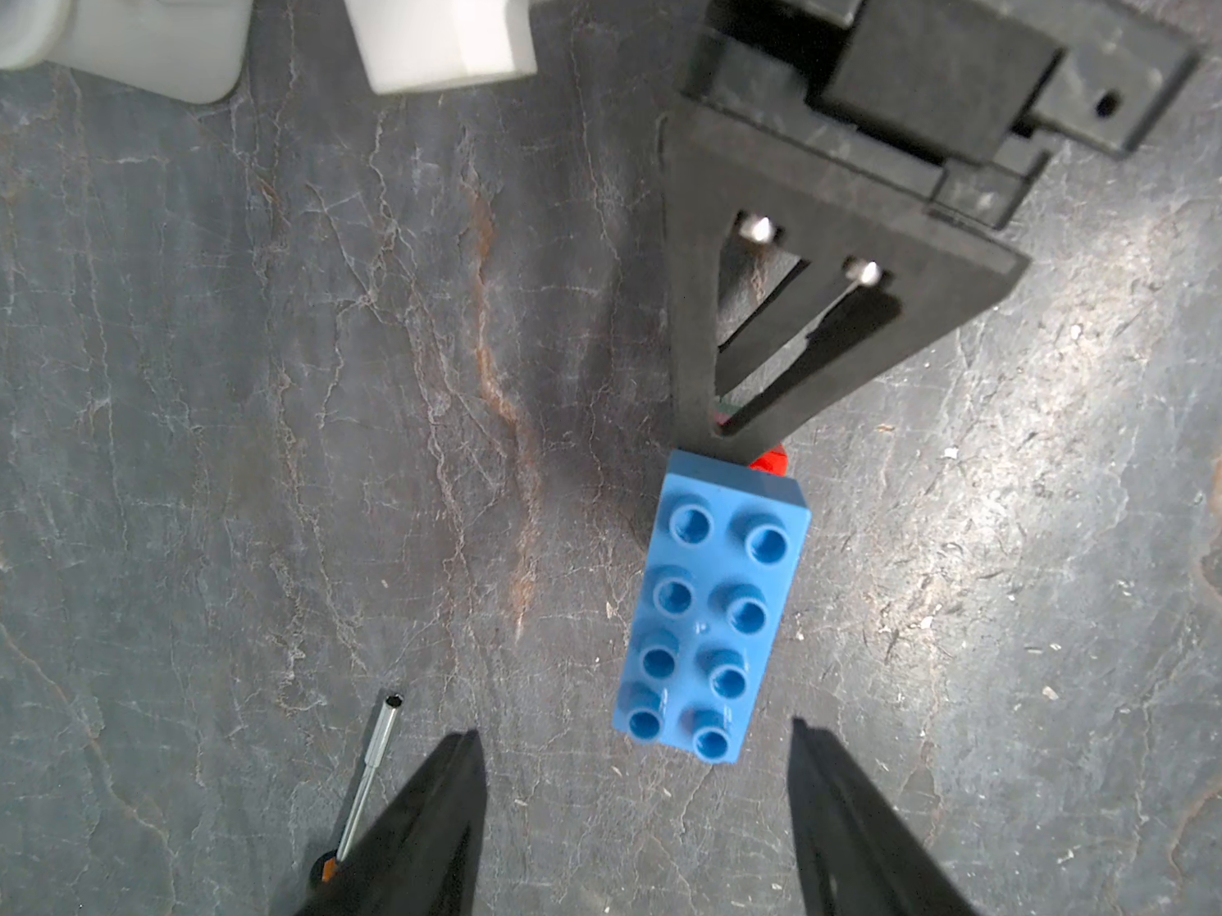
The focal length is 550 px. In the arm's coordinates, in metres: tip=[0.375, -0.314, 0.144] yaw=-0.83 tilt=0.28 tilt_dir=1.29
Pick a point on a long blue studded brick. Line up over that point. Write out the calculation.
Long blue studded brick: at (731, 525)
Going straight down, the gripper lands at: (649, 654)
Offset right in the picture ~ 0.018 m
Offset up in the picture ~ 0.030 m
Picture right, in the arm's axes = (cos(yaw), sin(yaw)) = (cos(-0.83), sin(-0.83)) = (0.675, -0.738)
Picture up, in the arm's axes = (-sin(yaw), cos(yaw)) = (0.738, 0.675)
Move = offset right * picture right + offset up * picture up = 0.018 * (0.675, -0.738) + 0.030 * (0.738, 0.675) = (0.034, 0.007) m
Goal = tip + move = (0.375, -0.314) + (0.034, 0.007) = (0.409, -0.307) m
Distance to move = sqrt(0.034**2 + 0.007**2) = 0.035 m
Lined up before moving (within 0.02 m)? 0.035 >= 0.02, so no
